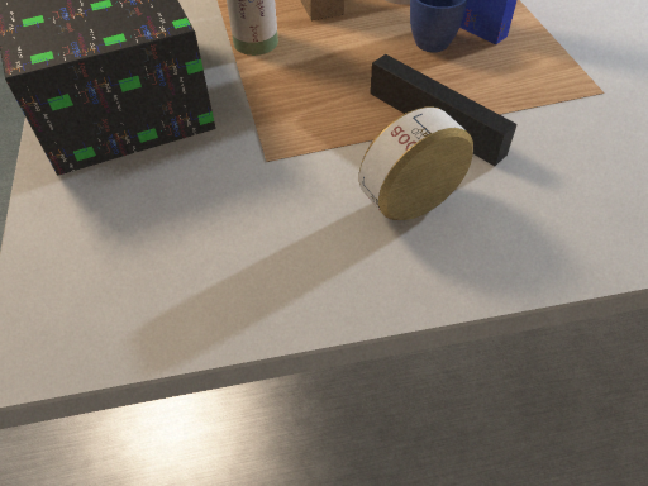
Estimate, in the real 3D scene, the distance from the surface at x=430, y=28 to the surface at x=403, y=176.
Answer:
232 millimeters
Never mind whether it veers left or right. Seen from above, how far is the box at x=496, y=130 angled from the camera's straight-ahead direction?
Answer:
44°
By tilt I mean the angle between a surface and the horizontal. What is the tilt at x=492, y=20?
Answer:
90°
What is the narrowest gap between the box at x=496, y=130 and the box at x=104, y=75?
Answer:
149 millimeters
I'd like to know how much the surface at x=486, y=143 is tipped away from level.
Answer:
90°
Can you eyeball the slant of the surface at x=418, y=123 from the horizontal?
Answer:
4°
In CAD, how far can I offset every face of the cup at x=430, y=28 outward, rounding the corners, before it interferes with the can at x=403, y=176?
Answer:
161 millimeters
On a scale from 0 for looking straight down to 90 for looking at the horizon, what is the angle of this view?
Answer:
38°
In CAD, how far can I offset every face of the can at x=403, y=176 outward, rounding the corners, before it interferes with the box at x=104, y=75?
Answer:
159 millimeters
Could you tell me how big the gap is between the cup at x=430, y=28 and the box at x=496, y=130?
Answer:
63 millimeters
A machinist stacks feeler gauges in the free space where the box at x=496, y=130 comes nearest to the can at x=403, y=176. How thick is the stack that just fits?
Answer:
36 millimeters
